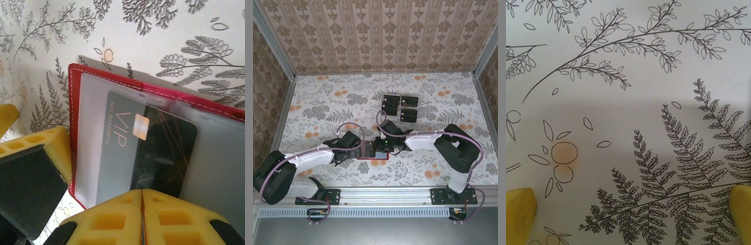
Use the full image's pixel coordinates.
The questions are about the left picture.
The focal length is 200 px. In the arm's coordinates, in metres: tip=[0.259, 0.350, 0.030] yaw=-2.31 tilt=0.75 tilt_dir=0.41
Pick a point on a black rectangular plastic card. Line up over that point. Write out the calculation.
Black rectangular plastic card: pixel (153, 148)
Where the gripper would land: (153, 190)
Offset right in the image: about 0.000 m
Offset up in the image: about 0.022 m
Image right, in the arm's axes = (cos(yaw), sin(yaw)) = (cos(-2.31), sin(-2.31)) = (-0.674, -0.739)
Image up, in the arm's axes = (-sin(yaw), cos(yaw)) = (0.739, -0.674)
Move = offset right * image right + offset up * image up = 0.000 * (-0.674, -0.739) + 0.022 * (0.739, -0.674) = (0.016, -0.015) m
New position = tip + move = (0.259, 0.350) + (0.016, -0.015) = (0.275, 0.335) m
Distance to move = sqrt(0.016^2 + (-0.015)^2) = 0.022 m
Lined up before the move (within 0.02 m)? 0.022 >= 0.02, so no
